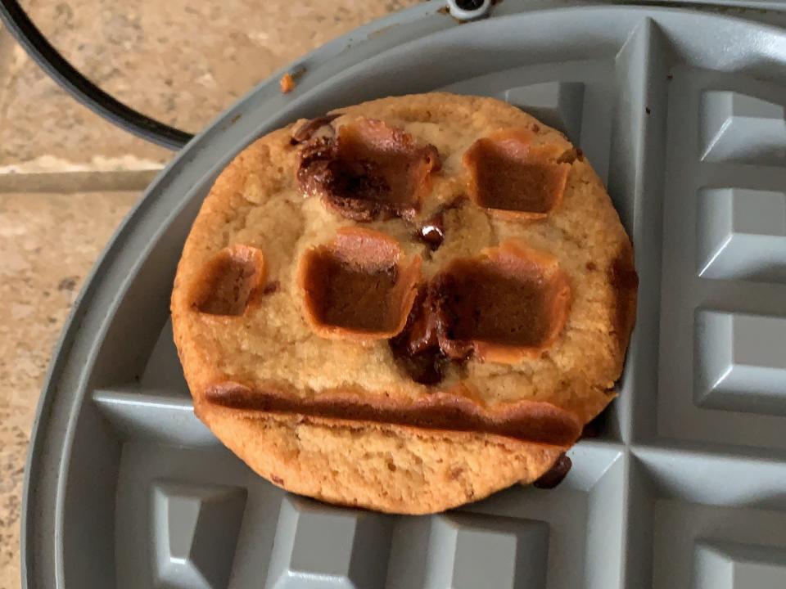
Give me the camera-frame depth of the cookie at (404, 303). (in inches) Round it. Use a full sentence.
Measured from the camera, the cookie at (404, 303) is 8 in away.

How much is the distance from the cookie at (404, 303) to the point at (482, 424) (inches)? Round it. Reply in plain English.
Straight-line distance, the cookie at (404, 303) to the point at (482, 424): 1 in.

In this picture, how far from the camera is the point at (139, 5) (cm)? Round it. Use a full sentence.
The point at (139, 5) appears at a camera distance of 28 cm.

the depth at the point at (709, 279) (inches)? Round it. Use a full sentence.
Measured from the camera, the point at (709, 279) is 8 in away.

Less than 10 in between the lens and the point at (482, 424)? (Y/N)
Y

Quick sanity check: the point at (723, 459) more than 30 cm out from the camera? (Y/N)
N

